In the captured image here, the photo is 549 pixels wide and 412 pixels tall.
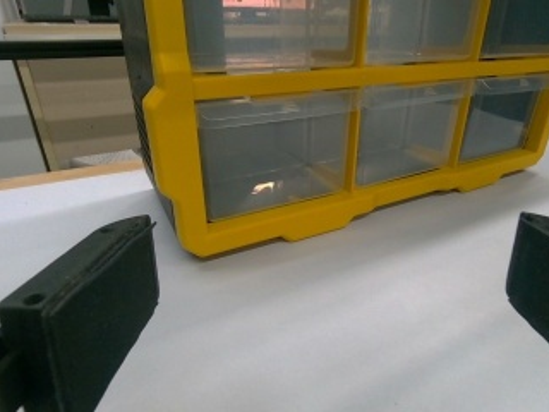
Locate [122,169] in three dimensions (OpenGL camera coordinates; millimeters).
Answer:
(-169, 41, -424)

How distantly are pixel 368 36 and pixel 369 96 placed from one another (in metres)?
0.040

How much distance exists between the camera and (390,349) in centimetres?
18.8

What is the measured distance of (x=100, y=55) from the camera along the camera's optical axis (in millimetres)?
975

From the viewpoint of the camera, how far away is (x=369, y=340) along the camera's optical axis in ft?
0.635

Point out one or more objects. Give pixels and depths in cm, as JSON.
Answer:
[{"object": "yellow organizer", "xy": [177, 139], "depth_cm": 21.0}]

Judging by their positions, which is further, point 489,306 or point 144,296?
point 489,306

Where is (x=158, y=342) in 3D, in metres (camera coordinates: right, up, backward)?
(-0.060, -0.071, -0.196)

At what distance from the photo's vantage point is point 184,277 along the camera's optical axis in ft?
0.801

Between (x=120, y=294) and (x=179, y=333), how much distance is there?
13.6cm

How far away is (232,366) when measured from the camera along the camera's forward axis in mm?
181

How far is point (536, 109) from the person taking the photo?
37.2 cm

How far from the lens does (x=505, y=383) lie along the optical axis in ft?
0.551

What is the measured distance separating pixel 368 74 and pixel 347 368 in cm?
18.9

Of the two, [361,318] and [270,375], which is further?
[361,318]

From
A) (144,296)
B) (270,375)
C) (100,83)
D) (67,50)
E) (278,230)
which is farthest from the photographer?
(100,83)

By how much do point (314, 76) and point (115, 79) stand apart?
125.8cm

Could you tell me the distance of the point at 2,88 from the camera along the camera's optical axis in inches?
45.24
